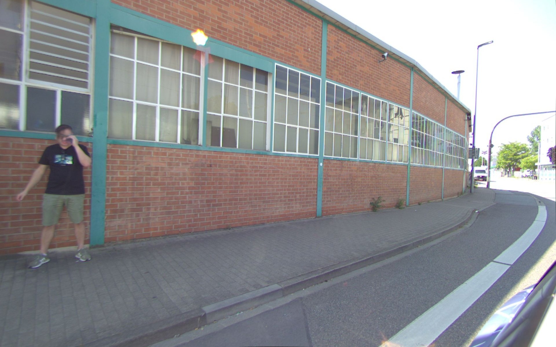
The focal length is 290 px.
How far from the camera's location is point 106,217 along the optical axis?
4.39 metres

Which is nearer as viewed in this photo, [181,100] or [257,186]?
[181,100]

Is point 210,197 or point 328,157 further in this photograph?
point 328,157

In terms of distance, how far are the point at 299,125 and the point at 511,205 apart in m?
12.5

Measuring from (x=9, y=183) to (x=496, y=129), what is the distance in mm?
32296

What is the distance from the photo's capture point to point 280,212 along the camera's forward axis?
21.9 feet

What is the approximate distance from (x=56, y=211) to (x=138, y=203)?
1185 mm

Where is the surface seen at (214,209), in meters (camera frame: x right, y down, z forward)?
(-1.16, 0.74, 5.58)

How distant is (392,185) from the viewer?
9932 mm

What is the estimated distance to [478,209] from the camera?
38.8 ft

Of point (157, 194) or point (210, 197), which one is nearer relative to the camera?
point (157, 194)

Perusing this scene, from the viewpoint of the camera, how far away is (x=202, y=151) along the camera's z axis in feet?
17.6

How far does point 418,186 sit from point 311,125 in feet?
19.7

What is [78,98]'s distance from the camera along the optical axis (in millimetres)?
4516

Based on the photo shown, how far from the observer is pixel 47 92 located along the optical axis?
13.5 feet

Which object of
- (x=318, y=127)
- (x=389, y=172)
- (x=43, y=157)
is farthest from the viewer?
(x=389, y=172)

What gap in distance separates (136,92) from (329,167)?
4955 millimetres

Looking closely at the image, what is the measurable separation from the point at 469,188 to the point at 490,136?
26.8ft

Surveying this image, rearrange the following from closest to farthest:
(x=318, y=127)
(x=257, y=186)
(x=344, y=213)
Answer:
(x=257, y=186) < (x=318, y=127) < (x=344, y=213)

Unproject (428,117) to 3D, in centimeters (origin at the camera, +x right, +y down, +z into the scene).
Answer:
(649, -215, 1212)

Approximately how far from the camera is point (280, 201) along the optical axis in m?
6.66

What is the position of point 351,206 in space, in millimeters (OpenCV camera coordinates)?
(2246, 1037, 8417)

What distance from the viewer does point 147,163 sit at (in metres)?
4.78
